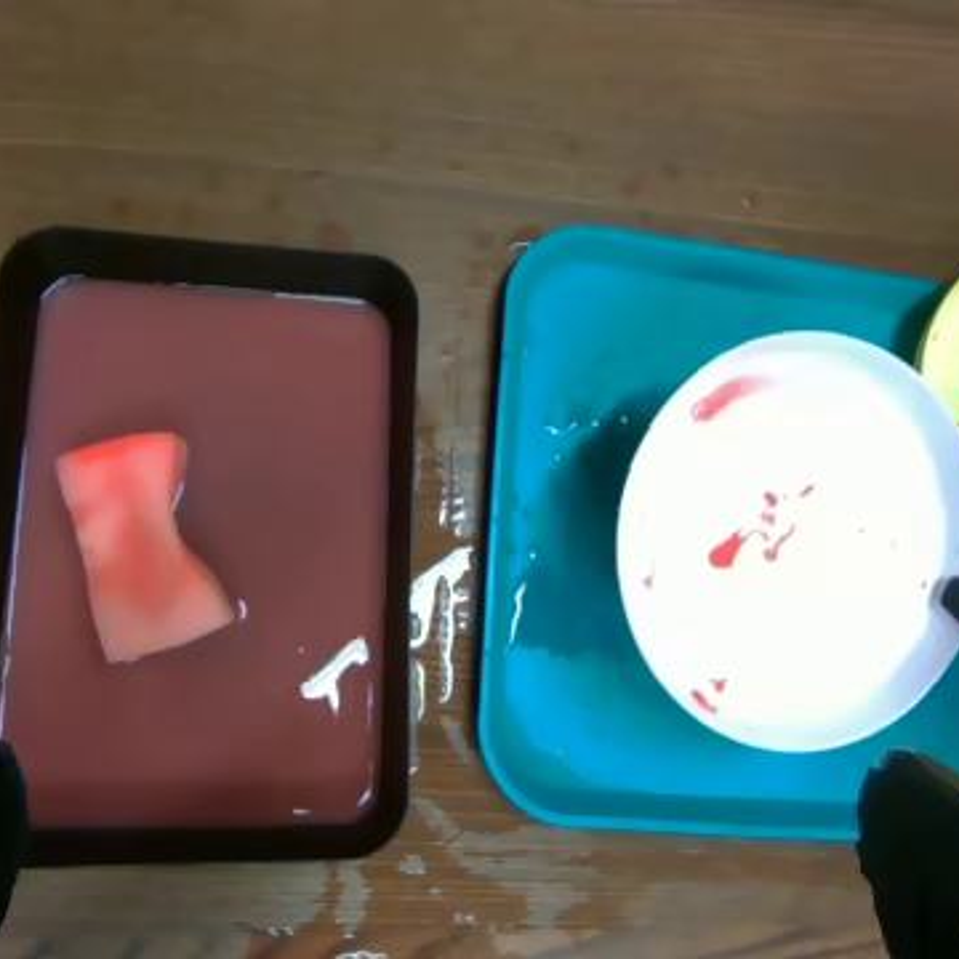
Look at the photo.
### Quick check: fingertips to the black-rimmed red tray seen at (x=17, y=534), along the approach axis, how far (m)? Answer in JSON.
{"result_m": 0.269}

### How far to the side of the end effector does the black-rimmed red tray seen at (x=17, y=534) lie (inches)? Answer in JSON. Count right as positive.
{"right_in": -7.6}

